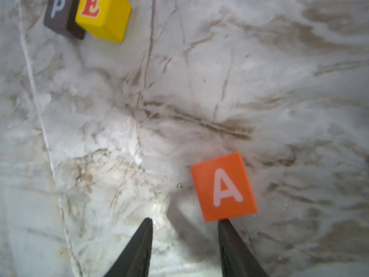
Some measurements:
gripper to the block @ (223, 187): go left or go right? right
Please report the distance between the lens and the block @ (223, 187). 8.4 cm
